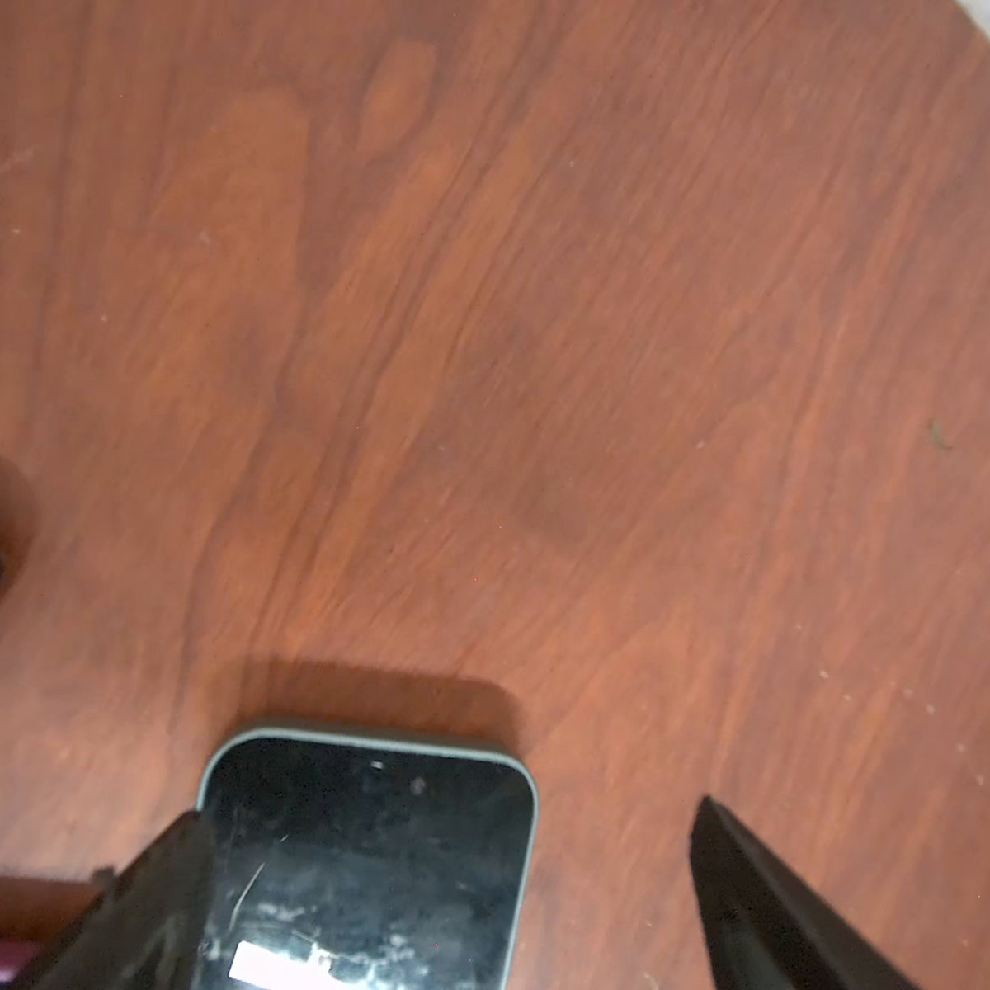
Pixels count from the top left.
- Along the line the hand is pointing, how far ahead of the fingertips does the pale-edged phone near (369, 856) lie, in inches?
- Measured along the approach axis, the fingertips are short of the pale-edged phone near (369, 856) by 0.6 inches.
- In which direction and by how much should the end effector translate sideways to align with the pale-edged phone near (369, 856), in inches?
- The TCP must translate sideways to align with the pale-edged phone near (369, 856), by 0.8 inches to the left.
